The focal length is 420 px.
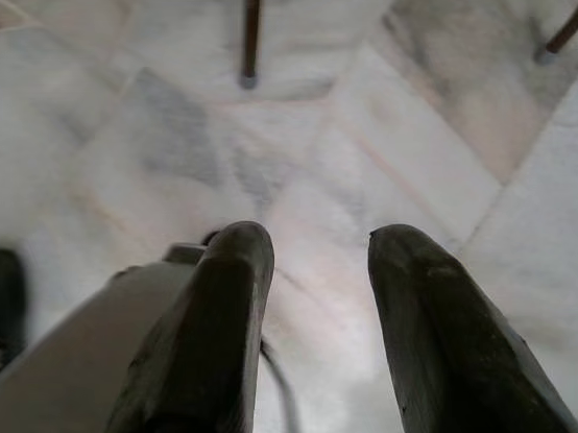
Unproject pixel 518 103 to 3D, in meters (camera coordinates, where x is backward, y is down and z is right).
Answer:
(-0.651, -0.179, 0.363)

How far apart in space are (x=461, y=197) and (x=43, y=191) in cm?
62.3

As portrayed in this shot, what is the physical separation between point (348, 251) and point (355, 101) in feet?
0.75

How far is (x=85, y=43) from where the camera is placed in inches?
23.65

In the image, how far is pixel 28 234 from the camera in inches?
23.59

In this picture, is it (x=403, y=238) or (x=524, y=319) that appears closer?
(x=403, y=238)

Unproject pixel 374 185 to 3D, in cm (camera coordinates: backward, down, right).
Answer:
(-63.6, -4.8, 12.9)

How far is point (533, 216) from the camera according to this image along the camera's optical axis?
0.66 m

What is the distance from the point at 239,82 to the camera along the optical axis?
616 millimetres

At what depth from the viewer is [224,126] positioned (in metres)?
0.62

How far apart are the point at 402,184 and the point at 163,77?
1.279 ft

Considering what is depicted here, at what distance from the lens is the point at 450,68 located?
641 millimetres

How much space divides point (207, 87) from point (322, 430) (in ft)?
1.80

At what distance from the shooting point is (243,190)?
0.62m

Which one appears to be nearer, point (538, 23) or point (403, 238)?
point (403, 238)

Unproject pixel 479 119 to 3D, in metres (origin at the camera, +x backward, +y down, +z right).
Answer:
(-0.647, -0.152, 0.298)

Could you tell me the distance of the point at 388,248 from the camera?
8.5 cm

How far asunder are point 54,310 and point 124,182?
0.688 ft

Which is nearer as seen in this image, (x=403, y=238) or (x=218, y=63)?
(x=403, y=238)

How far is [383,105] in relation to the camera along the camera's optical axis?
634 mm

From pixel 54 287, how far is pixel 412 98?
23.61 inches
